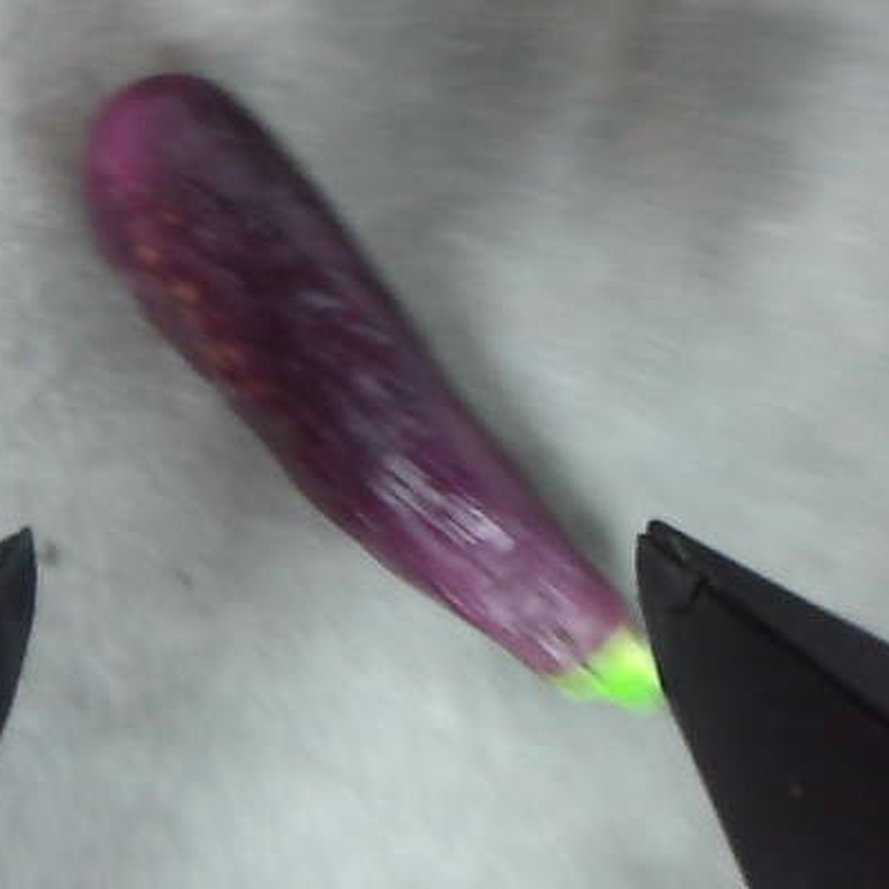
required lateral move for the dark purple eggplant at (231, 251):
left
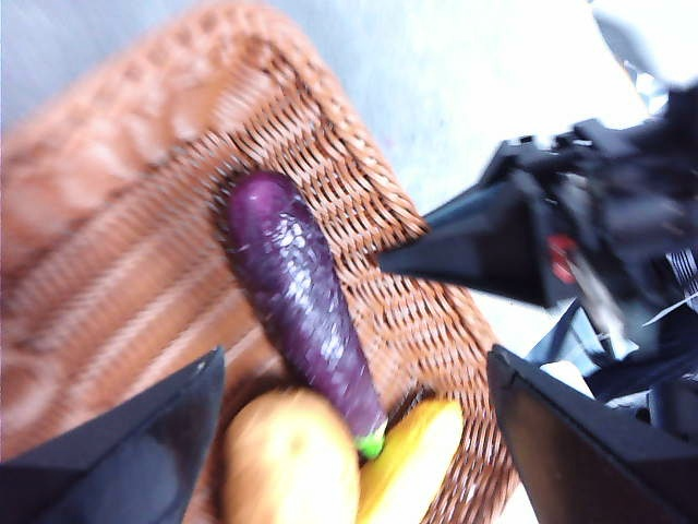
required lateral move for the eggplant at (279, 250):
left
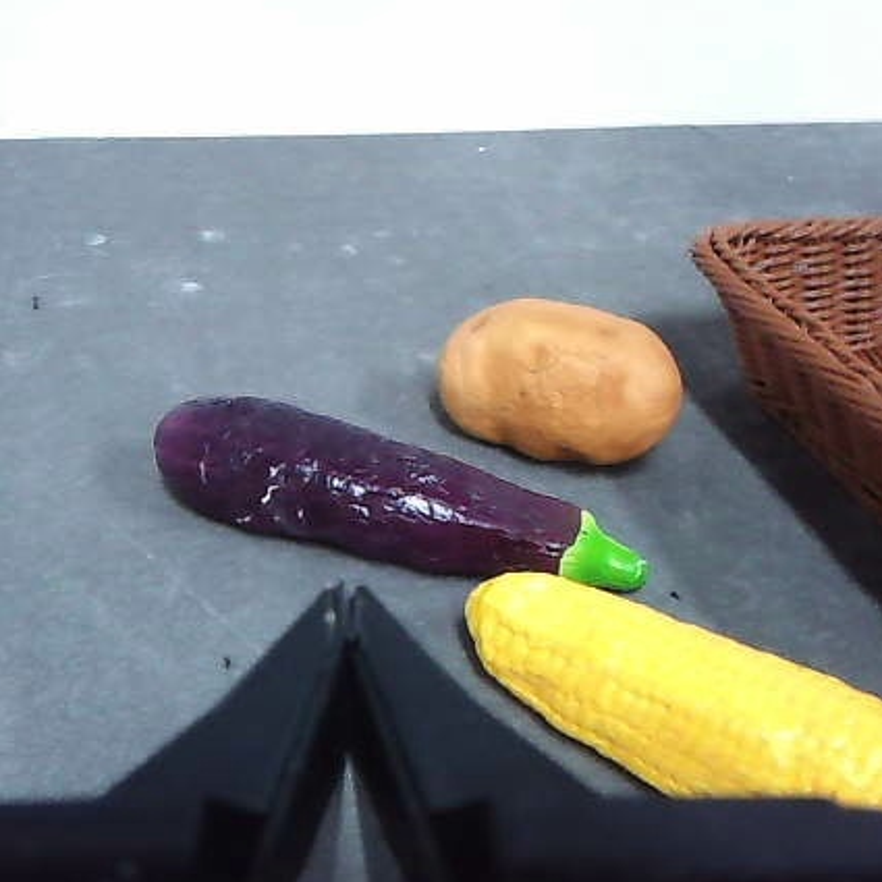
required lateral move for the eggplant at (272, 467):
left
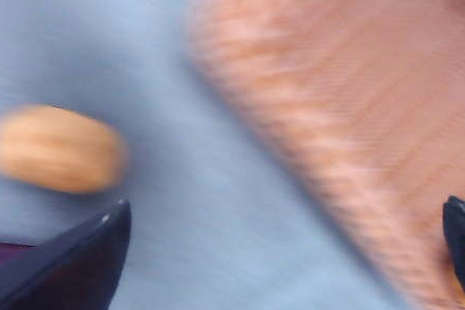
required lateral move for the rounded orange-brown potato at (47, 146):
left
